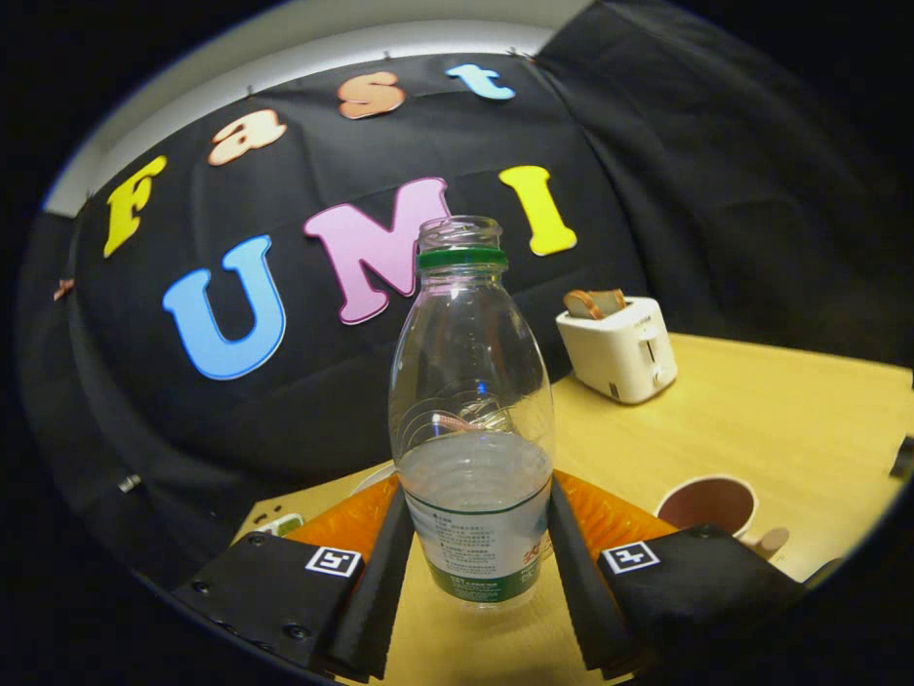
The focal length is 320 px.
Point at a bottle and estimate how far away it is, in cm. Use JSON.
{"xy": [468, 389], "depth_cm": 9.3}
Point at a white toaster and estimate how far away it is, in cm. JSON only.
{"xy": [619, 350], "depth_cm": 44.8}
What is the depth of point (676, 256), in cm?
83.4
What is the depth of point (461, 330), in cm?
9.6
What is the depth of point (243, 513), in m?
0.527
